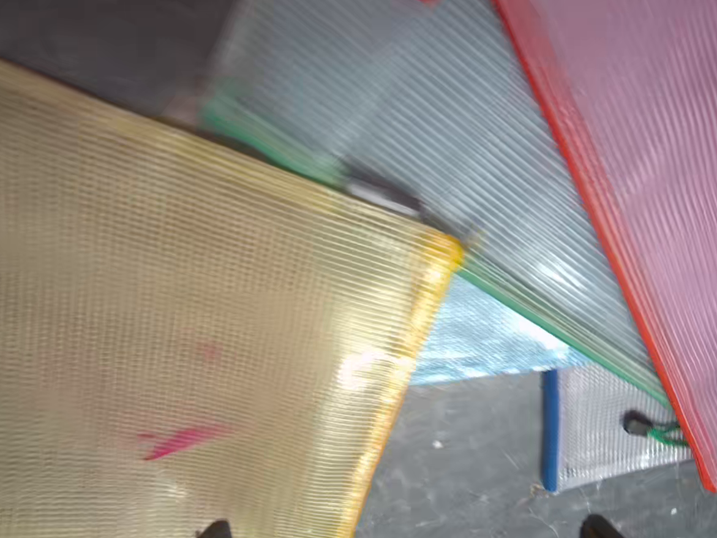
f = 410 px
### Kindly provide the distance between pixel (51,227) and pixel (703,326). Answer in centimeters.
34 cm

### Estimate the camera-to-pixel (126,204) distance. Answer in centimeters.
19 cm

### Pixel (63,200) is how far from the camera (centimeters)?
19 cm

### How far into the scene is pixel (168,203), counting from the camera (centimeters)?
19 cm

